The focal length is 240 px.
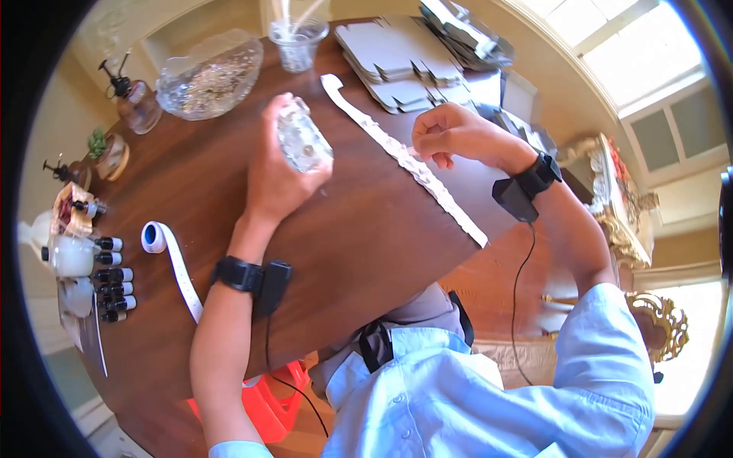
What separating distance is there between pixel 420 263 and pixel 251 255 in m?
0.240

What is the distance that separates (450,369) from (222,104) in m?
0.530

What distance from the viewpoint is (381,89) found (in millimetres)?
365

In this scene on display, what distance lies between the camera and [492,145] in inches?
8.97

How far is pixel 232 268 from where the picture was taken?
9.20 inches

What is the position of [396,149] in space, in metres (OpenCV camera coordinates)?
(0.029, -0.122, 0.362)

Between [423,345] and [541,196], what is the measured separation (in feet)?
1.079

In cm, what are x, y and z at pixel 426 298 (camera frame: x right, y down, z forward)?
(9.7, 14.7, 45.5)

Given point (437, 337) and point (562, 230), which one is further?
point (437, 337)

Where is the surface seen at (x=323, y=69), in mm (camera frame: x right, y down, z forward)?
(-100, -289, 354)

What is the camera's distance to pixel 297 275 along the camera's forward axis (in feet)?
1.009

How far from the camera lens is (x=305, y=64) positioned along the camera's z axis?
0.331 meters

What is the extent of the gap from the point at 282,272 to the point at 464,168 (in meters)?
1.073

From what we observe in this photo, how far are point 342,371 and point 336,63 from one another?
22.90 inches

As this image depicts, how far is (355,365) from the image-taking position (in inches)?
15.12

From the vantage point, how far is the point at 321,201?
324mm

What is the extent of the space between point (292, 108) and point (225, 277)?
21.3 cm

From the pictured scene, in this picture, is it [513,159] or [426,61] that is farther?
[426,61]

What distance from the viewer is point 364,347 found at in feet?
1.309

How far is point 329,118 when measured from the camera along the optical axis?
34.3 centimetres
